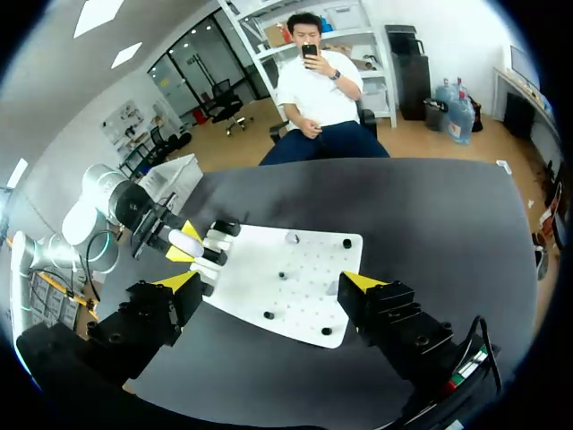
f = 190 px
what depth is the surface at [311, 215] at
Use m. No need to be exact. 0.32 m from the camera.
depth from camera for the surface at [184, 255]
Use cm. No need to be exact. Close to 25 cm.
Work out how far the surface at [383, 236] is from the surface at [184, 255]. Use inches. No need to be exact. My estimate is 11 in.
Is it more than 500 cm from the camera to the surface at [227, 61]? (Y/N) N
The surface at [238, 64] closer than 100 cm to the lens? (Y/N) N
